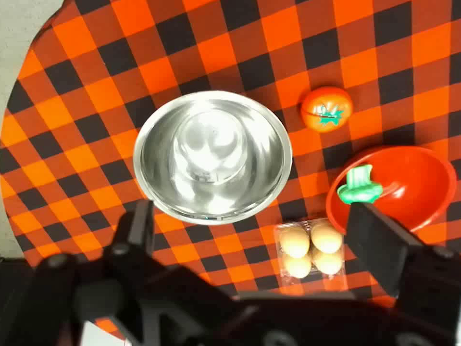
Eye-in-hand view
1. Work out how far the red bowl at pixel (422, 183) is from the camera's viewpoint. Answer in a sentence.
The red bowl at pixel (422, 183) sits about 51.1 centimeters away.
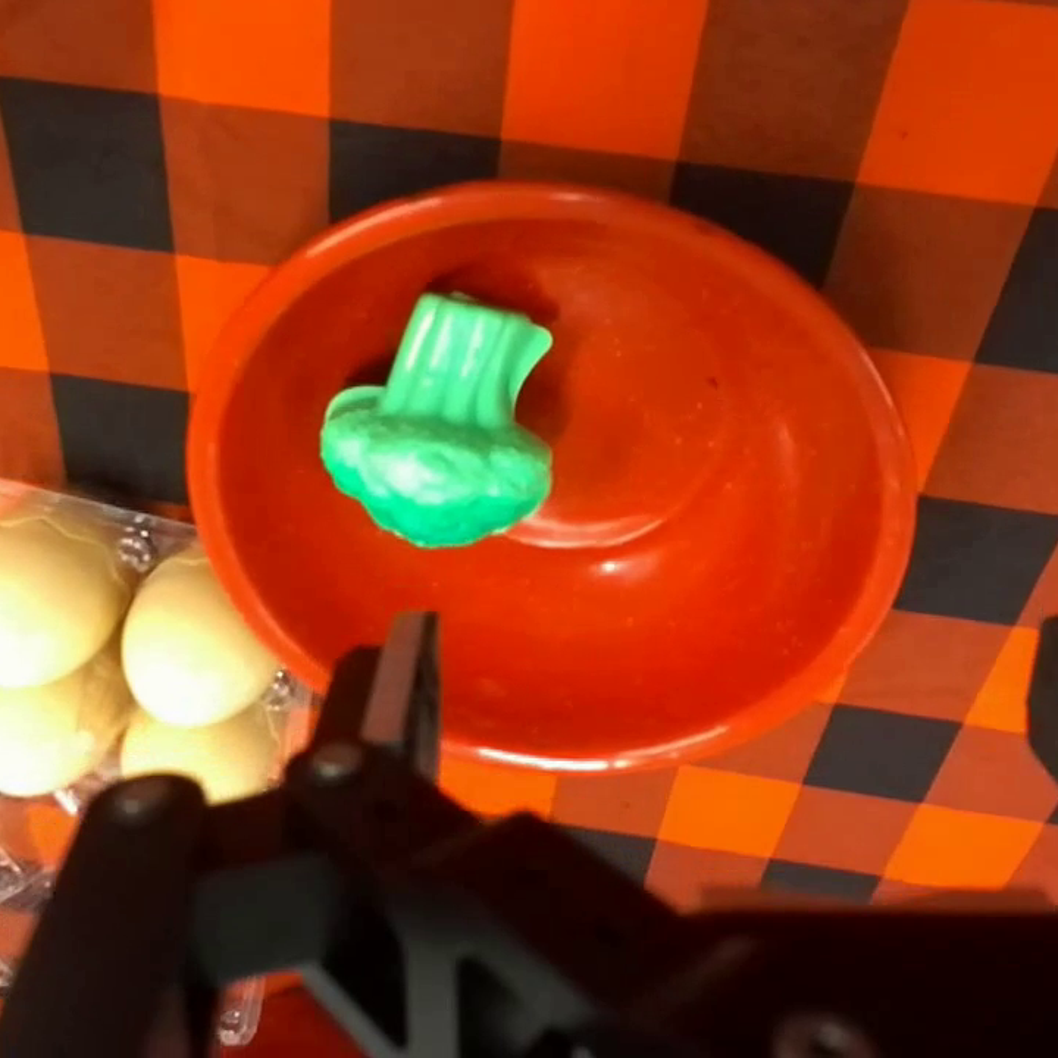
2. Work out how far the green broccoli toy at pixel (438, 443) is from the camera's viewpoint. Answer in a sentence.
The green broccoli toy at pixel (438, 443) sits about 24.2 centimeters away.
